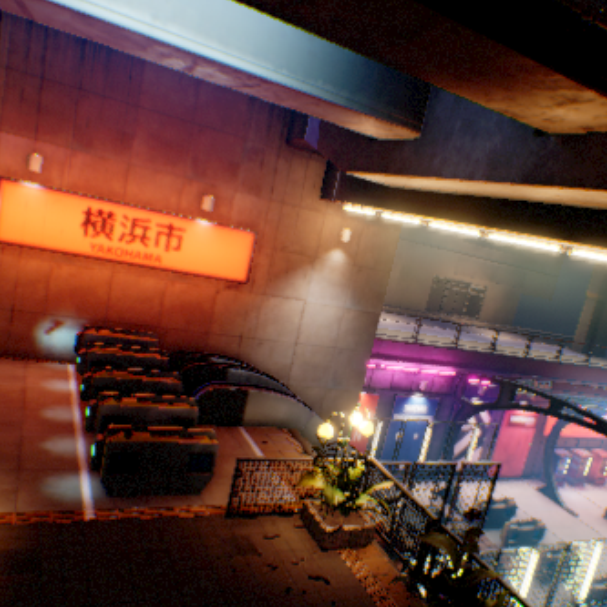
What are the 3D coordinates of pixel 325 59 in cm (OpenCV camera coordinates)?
(45, -428, 1069)

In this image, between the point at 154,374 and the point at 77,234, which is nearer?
the point at 154,374

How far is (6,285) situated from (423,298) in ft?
130

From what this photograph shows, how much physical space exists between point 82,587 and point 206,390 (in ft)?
22.2

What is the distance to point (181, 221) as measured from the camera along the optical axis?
17825 millimetres

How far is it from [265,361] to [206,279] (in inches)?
134

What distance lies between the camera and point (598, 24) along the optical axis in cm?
575

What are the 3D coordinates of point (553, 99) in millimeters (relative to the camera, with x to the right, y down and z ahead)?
(3054, -2472, 6945)

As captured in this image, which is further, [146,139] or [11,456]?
[146,139]

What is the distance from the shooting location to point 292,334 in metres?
20.1

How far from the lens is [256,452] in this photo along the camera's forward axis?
13.7 m

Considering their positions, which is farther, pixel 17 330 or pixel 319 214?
pixel 319 214

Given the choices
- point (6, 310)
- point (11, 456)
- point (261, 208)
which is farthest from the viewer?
point (261, 208)

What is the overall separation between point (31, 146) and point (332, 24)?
477 inches

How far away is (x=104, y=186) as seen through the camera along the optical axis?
674 inches

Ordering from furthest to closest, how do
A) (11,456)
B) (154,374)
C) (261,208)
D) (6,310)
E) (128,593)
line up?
(261,208), (6,310), (154,374), (11,456), (128,593)

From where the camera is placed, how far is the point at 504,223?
11.1 meters

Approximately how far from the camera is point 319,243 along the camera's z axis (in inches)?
777

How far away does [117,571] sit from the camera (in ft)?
28.5

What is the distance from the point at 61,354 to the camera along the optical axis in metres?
17.6

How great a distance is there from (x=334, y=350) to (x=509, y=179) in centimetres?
1252

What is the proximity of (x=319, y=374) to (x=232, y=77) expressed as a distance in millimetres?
11914

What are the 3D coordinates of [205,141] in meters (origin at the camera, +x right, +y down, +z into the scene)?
(-2.71, -4.62, 17.79)
